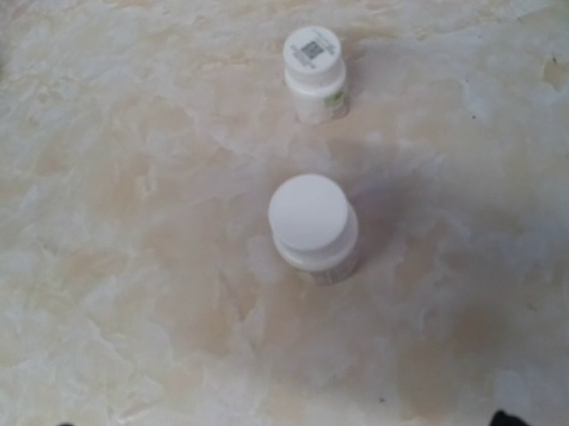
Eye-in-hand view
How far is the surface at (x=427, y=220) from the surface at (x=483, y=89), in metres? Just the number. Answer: 0.082
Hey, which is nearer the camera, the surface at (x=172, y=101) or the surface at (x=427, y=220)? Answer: surface at (x=427, y=220)
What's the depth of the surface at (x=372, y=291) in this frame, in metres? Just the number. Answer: 0.203
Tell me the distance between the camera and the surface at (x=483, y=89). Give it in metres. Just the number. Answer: 0.225
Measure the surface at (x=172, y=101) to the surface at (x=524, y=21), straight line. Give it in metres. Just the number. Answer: 0.213
